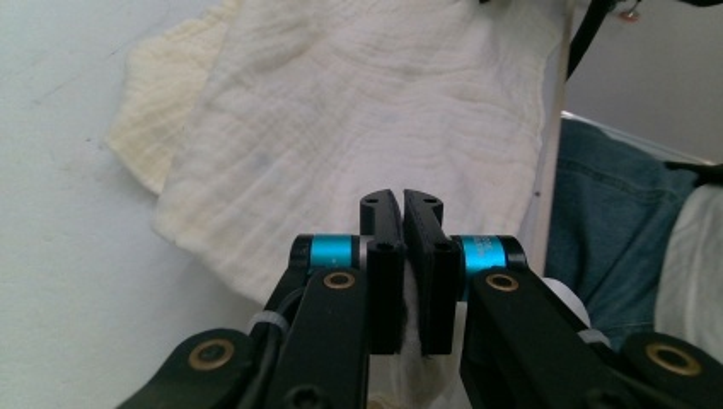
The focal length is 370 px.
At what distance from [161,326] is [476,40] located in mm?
234

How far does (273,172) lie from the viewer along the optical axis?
0.163 m

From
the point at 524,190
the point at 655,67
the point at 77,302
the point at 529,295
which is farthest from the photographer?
the point at 655,67

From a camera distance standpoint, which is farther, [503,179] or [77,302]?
[503,179]

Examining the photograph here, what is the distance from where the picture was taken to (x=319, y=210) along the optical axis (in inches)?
6.39

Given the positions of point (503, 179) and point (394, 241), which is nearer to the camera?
point (394, 241)

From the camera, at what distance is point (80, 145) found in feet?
0.600

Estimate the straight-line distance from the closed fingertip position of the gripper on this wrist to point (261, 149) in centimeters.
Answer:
8.2

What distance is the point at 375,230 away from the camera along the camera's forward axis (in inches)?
3.48

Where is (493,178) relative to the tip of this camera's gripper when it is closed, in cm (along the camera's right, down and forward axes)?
(5.6, -2.1, 7.0)

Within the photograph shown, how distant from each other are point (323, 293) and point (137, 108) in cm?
16.5

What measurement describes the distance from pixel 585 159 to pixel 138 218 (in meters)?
0.323

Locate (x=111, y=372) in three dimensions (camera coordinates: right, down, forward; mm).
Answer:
(-85, 57, 124)

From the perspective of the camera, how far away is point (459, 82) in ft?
0.720

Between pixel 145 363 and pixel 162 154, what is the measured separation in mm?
95

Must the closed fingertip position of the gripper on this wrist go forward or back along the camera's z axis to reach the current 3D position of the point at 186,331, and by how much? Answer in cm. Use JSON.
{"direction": "forward", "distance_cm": 2.0}

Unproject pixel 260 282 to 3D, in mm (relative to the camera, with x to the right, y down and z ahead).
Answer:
(-34, 26, 125)

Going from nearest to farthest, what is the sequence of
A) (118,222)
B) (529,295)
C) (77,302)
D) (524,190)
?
(529,295), (77,302), (118,222), (524,190)

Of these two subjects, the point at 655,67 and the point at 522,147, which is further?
the point at 655,67

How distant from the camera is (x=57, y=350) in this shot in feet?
0.417

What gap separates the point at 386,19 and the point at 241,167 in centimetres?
15.7

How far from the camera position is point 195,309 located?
13.8 cm

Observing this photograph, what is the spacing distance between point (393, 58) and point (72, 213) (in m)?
0.186

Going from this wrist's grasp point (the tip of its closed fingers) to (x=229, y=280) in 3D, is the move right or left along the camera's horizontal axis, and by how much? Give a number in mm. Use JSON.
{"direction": "left", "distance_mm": 52}

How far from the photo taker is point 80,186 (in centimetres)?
16.8

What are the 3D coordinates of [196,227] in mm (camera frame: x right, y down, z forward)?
(-55, 8, 122)

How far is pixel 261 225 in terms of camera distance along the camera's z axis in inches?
5.54
